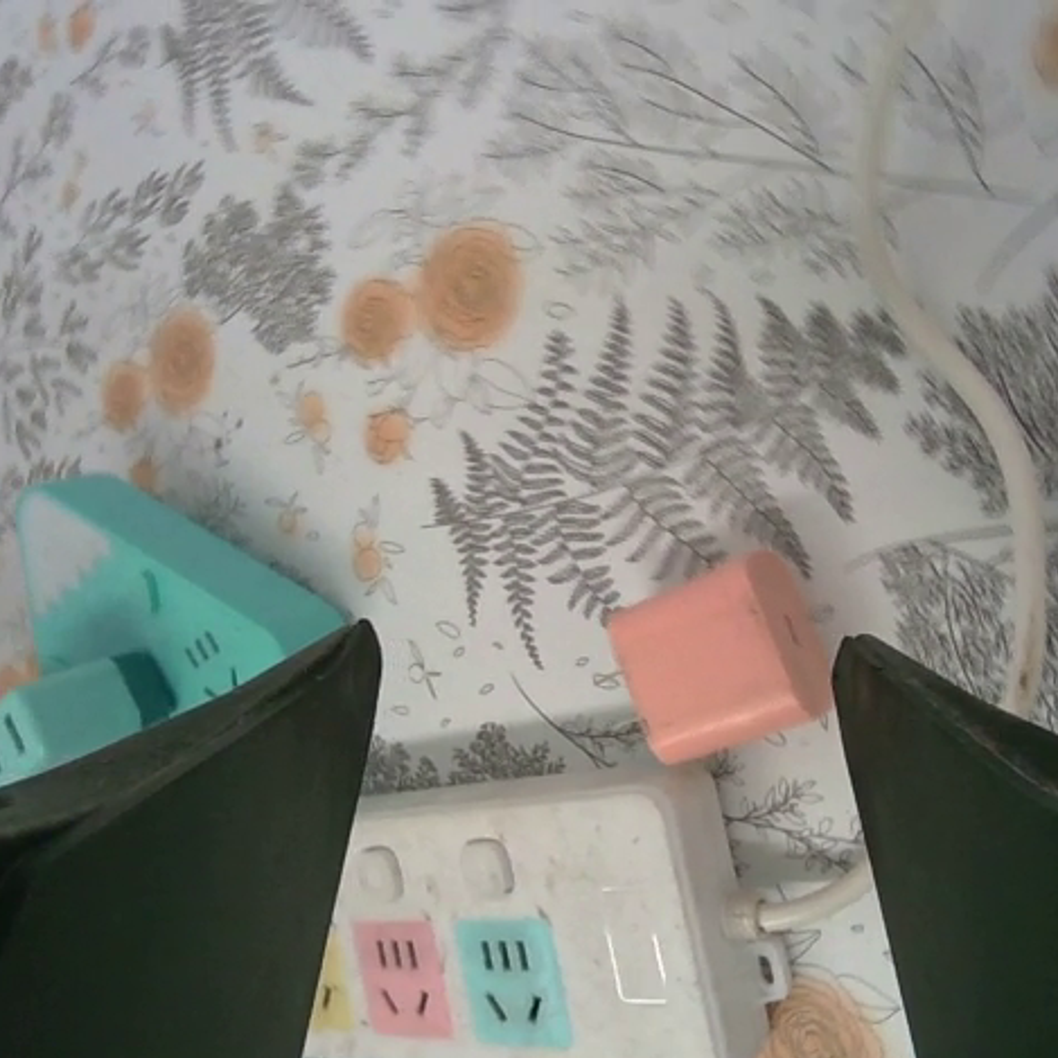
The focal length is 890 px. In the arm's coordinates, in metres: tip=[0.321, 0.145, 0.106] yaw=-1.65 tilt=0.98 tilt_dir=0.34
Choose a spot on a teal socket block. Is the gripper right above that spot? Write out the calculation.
Teal socket block: at (57, 720)
Where the gripper would land: (757, 619)
Error right in the image ≈ -0.209 m
Error up in the image ≈ -0.040 m
Image right, in the arm's axes = (cos(yaw), sin(yaw)) = (cos(-1.65), sin(-1.65)) = (-0.079, -0.997)
Image up, in the arm's axes = (-sin(yaw), cos(yaw)) = (0.997, -0.079)
Move = error right × image right + error up × image up = -0.209 × (-0.079, -0.997) + (-0.040) × (0.997, -0.079) = (-0.023, 0.212) m
Target = tip + move = (0.321, 0.145) + (-0.023, 0.212) = (0.298, 0.357) m
Length of the move = √((-0.023)² + 0.212²) = 0.213 m
Lined up (within 0.02 m)? 0.213 ≥ 0.02, so no
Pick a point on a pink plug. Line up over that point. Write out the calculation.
Pink plug: at (725, 655)
Where the gripper would land: (757, 619)
Error right in the image ≈ -0.007 m
Error up in the image ≈ -0.009 m
Image right, in the arm's axes = (cos(yaw), sin(yaw)) = (cos(-1.65), sin(-1.65)) = (-0.079, -0.997)
Image up, in the arm's axes = (-sin(yaw), cos(yaw)) = (0.997, -0.079)
Move = error right × image right + error up × image up = -0.007 × (-0.079, -0.997) + (-0.009) × (0.997, -0.079) = (-0.008, 0.008) m
Target = tip + move = (0.321, 0.145) + (-0.008, 0.008) = (0.313, 0.153) m
Length of the move = √((-0.008)² + 0.008²) = 0.011 m
Lined up already (within 0.02 m)? 0.011 < 0.02, so yes
